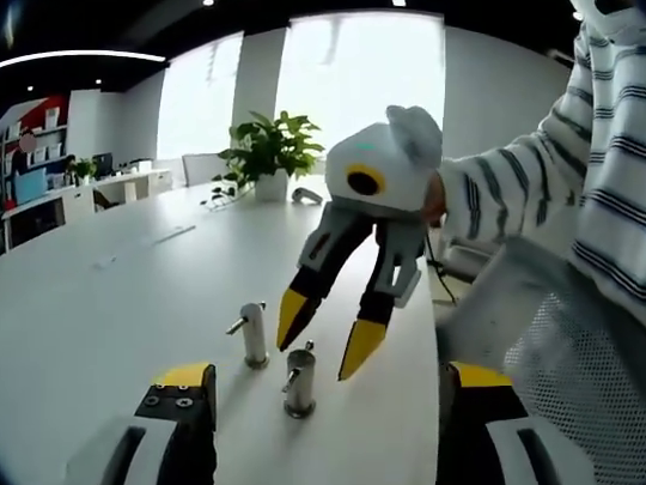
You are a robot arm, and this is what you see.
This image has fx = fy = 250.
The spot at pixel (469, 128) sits 1.959 m from the camera.
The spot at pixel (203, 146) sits 3.088 m from the camera.
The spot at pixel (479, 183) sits 0.214 m from the camera.
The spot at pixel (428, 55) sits 1.872 m from the camera.
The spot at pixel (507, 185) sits 0.211 m from the camera.
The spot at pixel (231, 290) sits 0.350 m from the camera.
